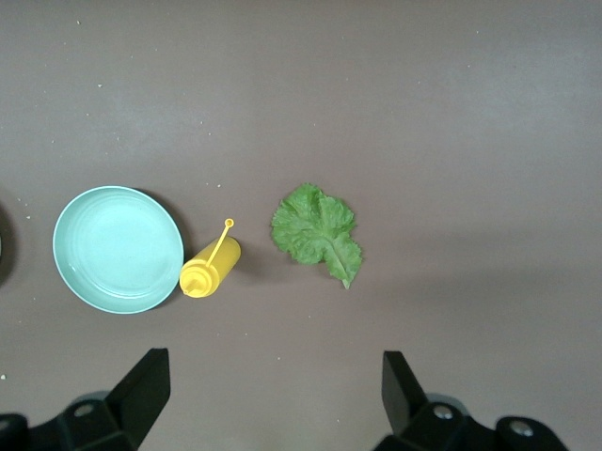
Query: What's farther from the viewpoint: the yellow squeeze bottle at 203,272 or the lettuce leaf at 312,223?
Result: lettuce leaf
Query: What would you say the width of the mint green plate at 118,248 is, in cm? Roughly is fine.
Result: 20
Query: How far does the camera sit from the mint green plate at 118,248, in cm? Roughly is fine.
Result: 56
